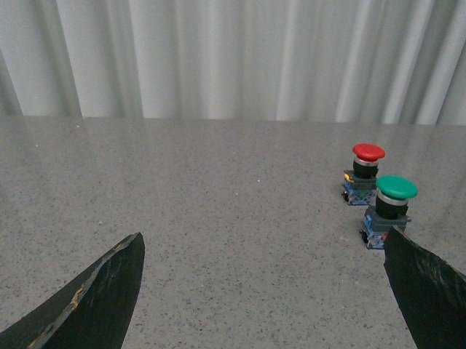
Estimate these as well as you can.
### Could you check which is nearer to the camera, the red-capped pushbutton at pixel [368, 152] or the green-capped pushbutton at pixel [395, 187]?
the green-capped pushbutton

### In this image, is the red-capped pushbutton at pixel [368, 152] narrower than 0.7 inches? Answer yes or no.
no

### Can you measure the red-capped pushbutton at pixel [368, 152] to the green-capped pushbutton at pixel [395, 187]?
3 inches

